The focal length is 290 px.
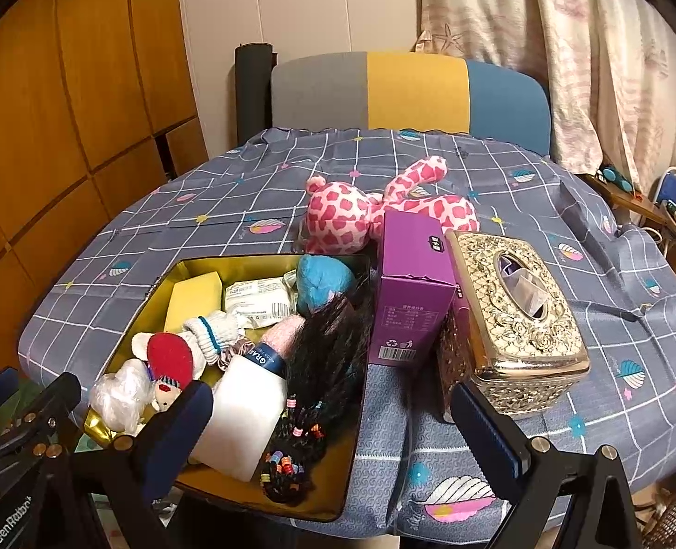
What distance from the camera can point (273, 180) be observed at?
652 mm

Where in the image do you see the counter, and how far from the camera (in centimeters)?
[427, 438], 21.1 centimeters

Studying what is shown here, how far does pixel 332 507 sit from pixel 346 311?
0.165 meters

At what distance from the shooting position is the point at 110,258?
0.504 meters

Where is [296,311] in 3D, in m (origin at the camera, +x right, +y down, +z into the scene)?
(-0.047, 0.042, 0.323)

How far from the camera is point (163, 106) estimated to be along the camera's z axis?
94.0cm

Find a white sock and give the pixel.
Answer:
[212, 331]

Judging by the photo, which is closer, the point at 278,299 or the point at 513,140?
the point at 278,299

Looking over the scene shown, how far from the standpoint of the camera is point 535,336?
17.0 centimetres

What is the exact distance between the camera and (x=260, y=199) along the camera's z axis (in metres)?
0.592

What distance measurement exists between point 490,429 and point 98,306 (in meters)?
0.574

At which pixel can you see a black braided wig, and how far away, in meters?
(315, 368), 0.205 meters

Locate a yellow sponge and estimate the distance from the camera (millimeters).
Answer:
(194,298), 334 millimeters

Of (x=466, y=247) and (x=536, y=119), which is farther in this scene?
(x=536, y=119)

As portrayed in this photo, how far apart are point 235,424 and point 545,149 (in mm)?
1303

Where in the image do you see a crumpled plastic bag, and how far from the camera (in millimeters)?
[117, 393], 191 millimeters

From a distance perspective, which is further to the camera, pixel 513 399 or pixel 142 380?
pixel 142 380

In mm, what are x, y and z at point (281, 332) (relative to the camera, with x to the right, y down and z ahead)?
(-54, 56, 268)

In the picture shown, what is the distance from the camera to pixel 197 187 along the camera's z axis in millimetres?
729

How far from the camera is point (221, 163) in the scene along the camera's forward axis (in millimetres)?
841

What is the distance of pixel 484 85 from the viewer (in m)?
0.797

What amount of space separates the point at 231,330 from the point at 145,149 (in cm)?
109.4

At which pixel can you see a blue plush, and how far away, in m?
(322, 279), 0.294 m
